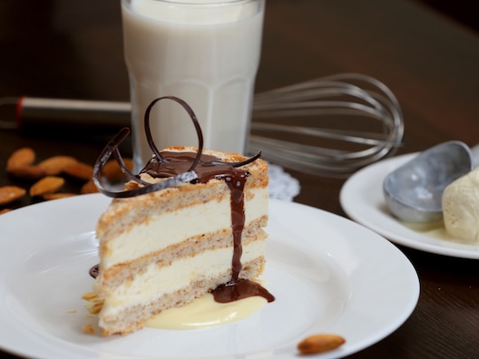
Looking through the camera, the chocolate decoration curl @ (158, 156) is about 0.717 m away.
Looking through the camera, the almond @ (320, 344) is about 0.629 m away.
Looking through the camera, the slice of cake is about 0.703 m away.
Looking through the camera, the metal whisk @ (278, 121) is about 0.977 m away.
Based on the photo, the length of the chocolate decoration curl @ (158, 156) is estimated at 0.085 m.
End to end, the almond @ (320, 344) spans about 0.022 m.
